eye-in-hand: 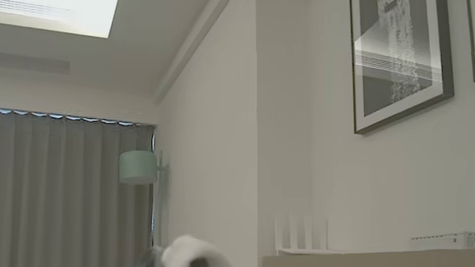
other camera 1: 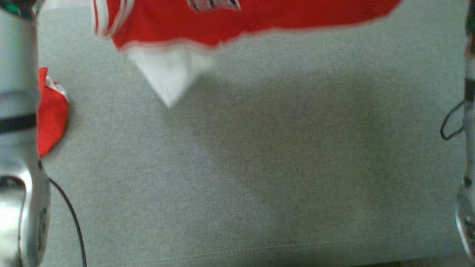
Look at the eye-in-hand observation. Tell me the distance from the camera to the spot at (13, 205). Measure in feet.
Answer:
Maybe 10.8 feet.
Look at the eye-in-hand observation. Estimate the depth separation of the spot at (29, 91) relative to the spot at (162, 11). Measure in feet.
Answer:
2.2 feet.
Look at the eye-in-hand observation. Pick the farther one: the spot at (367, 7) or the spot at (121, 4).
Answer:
It would be the spot at (121, 4).
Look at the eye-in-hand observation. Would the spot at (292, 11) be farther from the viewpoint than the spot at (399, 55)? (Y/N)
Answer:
Y
